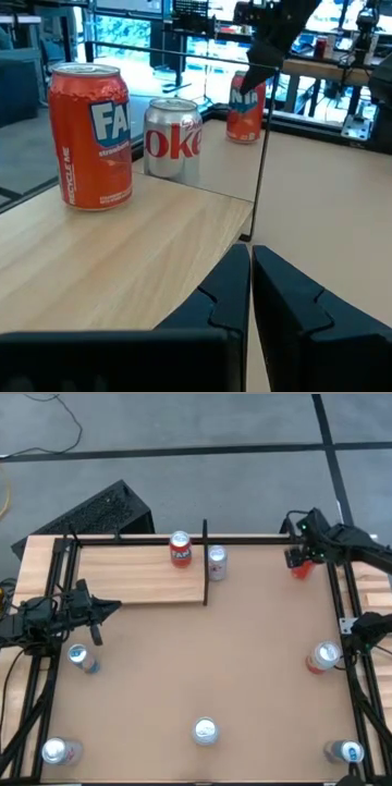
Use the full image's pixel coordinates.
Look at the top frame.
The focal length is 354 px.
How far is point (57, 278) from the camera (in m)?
0.243
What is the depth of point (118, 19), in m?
3.952
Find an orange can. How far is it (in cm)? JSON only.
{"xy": [89, 135], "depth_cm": 28.9}
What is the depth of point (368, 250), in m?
0.404
